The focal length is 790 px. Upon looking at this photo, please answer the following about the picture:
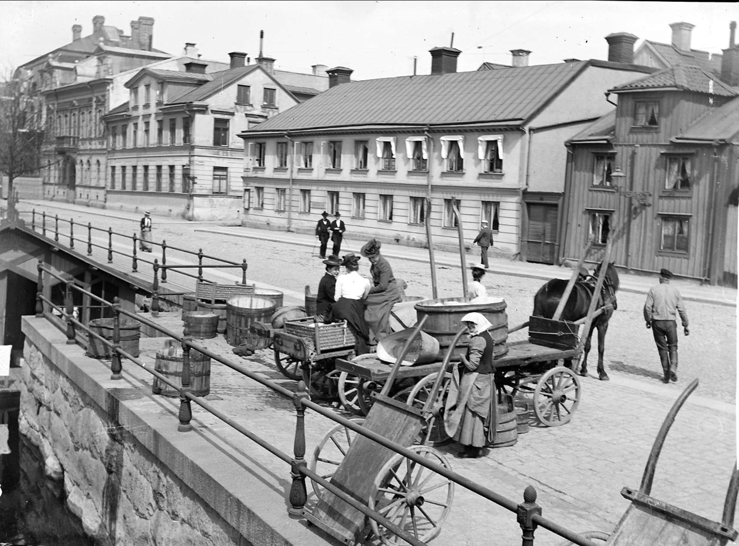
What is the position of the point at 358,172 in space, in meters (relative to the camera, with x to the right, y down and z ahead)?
(-0.20, -1.75, 13.88)

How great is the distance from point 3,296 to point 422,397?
17.2 m

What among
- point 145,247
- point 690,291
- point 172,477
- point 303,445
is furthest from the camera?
point 145,247

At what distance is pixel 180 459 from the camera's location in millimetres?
6332

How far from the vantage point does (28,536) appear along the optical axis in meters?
9.09

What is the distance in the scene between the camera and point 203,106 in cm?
1495

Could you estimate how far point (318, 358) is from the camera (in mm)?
9320

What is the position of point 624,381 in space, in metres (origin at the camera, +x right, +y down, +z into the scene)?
(3.68, 1.57, 11.48)

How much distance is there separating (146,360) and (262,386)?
1699 mm

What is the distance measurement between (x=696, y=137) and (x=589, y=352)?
279 inches

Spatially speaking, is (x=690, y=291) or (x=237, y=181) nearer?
(x=690, y=291)

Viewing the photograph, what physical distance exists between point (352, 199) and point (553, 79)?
13.9ft

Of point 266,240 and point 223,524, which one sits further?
point 266,240

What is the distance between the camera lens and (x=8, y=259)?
22359 mm

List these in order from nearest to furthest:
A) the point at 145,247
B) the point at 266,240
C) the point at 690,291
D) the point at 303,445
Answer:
the point at 303,445 < the point at 690,291 < the point at 266,240 < the point at 145,247

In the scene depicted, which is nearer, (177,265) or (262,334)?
(262,334)

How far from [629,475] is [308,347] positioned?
3.84 metres

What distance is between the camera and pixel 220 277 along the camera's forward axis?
18156 millimetres

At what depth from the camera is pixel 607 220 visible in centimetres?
1162

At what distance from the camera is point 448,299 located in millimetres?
9875

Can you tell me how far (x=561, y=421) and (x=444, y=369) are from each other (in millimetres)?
2924

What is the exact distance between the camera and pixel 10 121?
1374 centimetres

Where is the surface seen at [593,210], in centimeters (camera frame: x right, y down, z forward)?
(337, -94, 1191)
